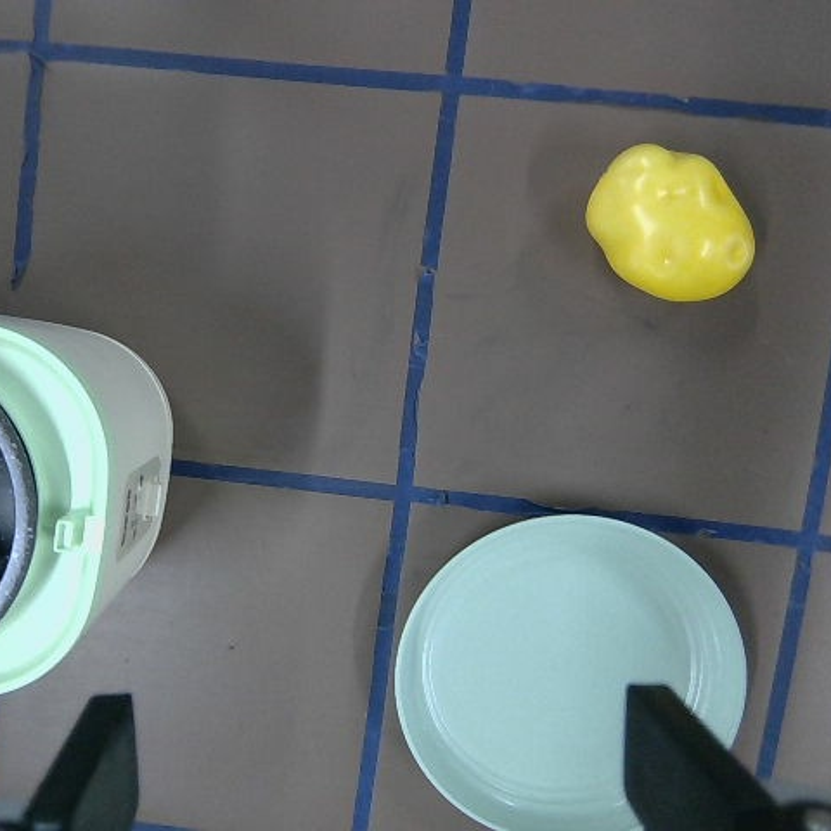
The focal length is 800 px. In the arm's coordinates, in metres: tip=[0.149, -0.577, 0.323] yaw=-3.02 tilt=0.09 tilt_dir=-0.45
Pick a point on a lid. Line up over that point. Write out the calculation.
Lid: at (563, 610)
Spot straight below the gripper: (379, 487)
Gap right in the image: about 0.110 m
Gap up in the image: about -0.075 m
Image right, in the arm's axes = (cos(yaw), sin(yaw)) = (cos(-3.02), sin(-3.02)) = (-0.993, -0.121)
Image up, in the arm's axes = (-sin(yaw), cos(yaw)) = (0.121, -0.993)
Move = gap right * image right + gap up * image up = 0.110 * (-0.993, -0.121) + (-0.075) * (0.121, -0.993) = (-0.118, 0.061) m
Goal = tip + move = (0.149, -0.577) + (-0.118, 0.061) = (0.031, -0.516) m
Distance to move = sqrt((-0.118)^2 + 0.061^2) = 0.133 m
Lined up to begin with (within 0.02 m)? 0.133 >= 0.02, so no
